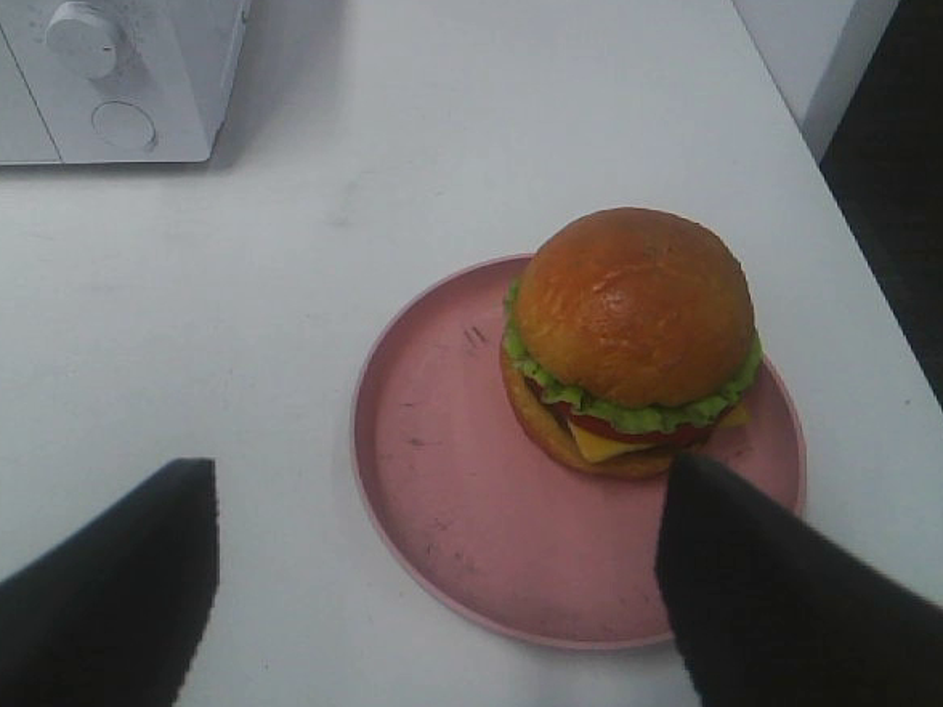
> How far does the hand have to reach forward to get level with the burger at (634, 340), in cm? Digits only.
19.7
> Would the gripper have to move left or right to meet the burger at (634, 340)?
right
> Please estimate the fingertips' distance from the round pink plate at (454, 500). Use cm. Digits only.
26.2
